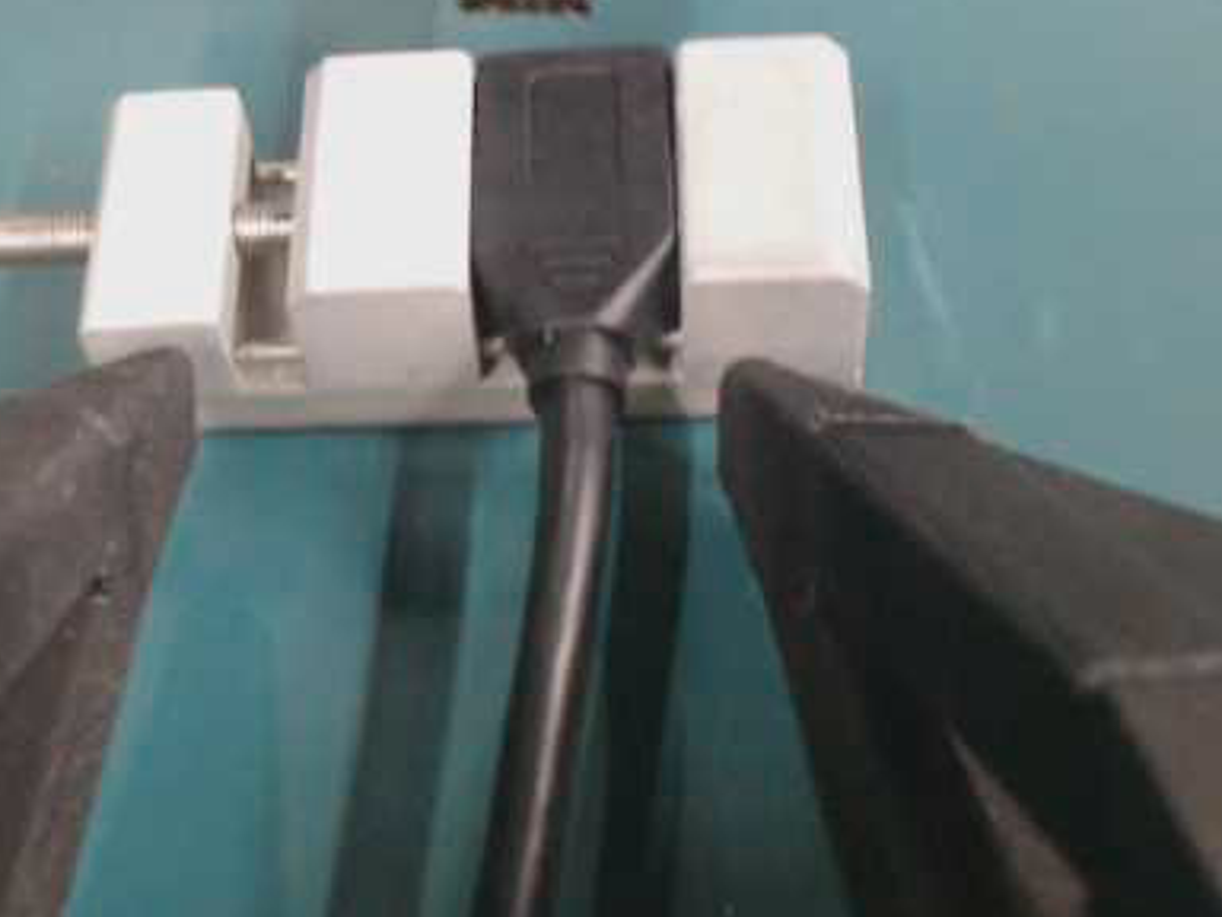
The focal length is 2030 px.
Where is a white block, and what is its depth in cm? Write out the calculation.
Pixel: (383, 208)
Edge pixels: (379, 56), (385, 387)
Apparent size = sqrt((385 - 379)**2 + (387 - 56)**2) = 331 px
Actual size ~ 2.7 cm
Depth = focal length * actual size / apparent size = 2030 * 2.7 / 331 = 16.6 cm
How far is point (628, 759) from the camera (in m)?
0.153
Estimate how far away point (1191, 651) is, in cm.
8.0
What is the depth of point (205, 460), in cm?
17.2
